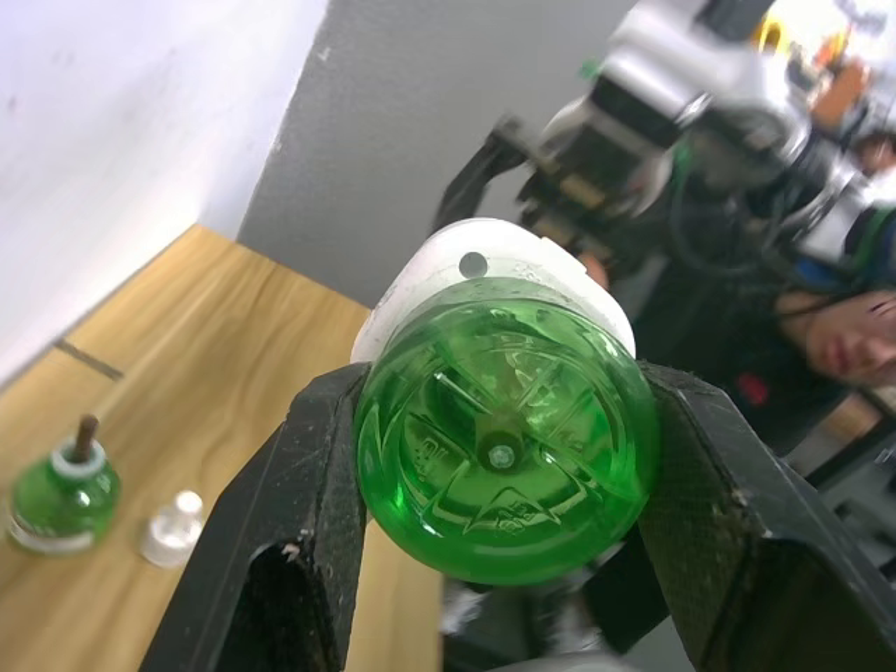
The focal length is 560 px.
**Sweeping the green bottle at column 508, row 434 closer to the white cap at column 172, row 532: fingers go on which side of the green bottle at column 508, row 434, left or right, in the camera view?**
right

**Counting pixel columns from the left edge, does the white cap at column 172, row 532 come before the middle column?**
yes

